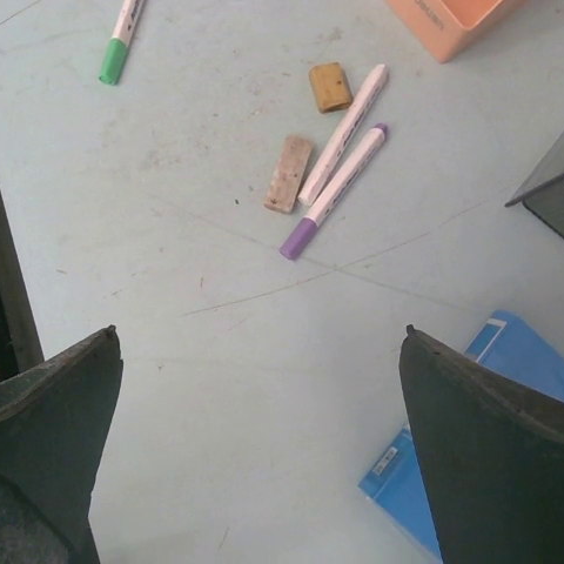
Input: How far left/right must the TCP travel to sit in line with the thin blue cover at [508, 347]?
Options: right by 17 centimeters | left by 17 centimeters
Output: right by 17 centimeters
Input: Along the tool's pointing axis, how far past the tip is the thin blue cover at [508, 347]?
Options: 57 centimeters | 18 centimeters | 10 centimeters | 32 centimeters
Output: 10 centimeters
